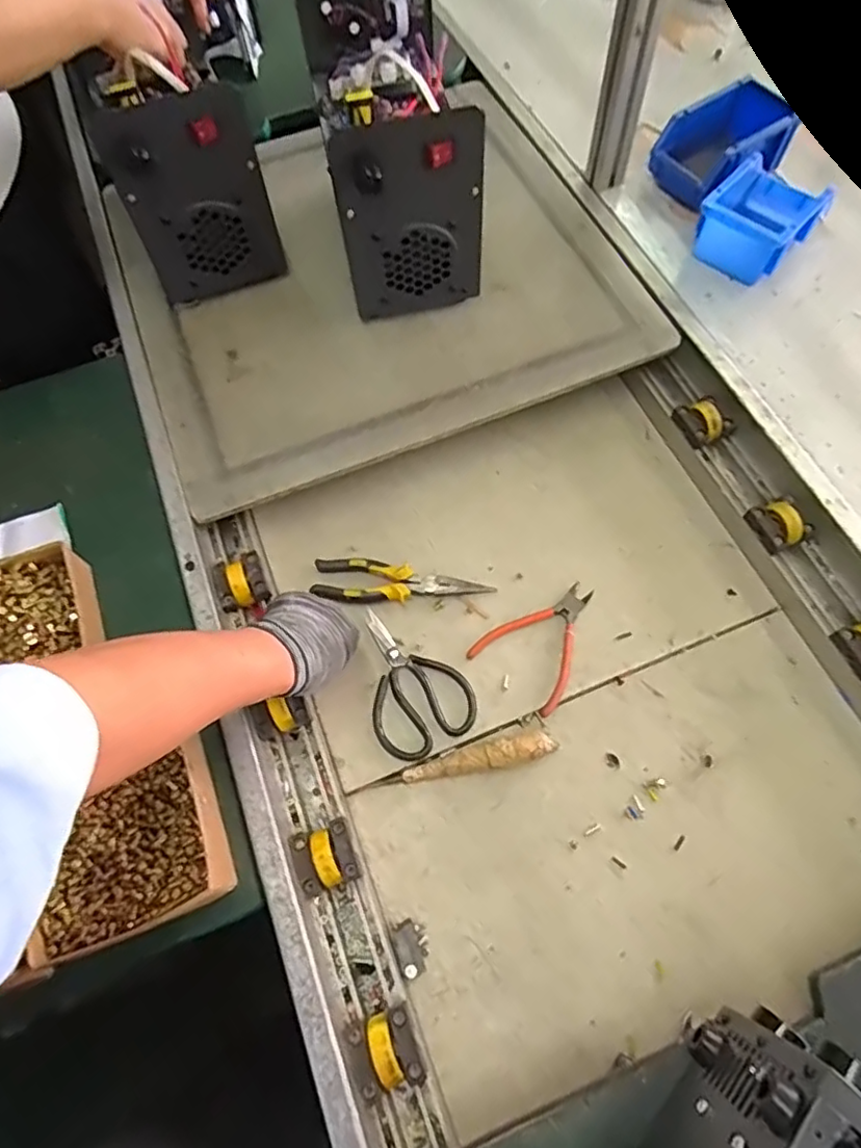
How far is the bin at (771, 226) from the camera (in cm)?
75.5
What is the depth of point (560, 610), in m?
0.650
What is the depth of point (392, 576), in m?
0.678
